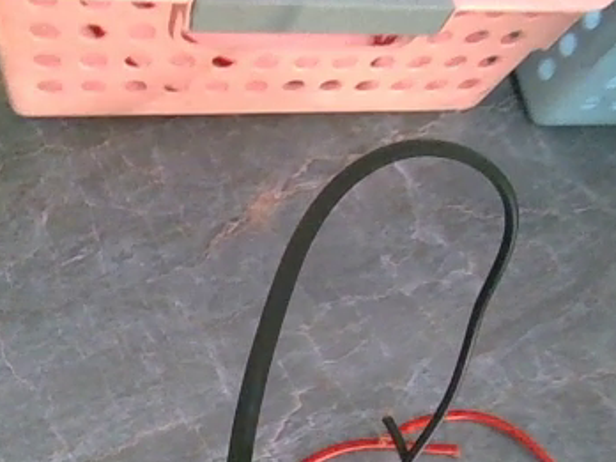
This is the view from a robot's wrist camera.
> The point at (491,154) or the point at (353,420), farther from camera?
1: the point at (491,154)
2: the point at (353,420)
1
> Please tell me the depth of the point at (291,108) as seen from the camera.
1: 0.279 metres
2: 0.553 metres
1
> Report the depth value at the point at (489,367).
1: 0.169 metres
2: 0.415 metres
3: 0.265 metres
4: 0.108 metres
3
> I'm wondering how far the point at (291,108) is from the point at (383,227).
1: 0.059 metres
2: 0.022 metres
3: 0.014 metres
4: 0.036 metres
1
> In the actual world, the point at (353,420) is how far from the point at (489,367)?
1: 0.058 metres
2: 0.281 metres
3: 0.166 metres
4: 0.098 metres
1
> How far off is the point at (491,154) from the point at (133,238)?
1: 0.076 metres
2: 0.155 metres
2
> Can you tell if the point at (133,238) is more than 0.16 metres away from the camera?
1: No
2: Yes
2
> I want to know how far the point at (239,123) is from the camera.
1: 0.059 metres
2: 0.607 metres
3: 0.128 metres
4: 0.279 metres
4
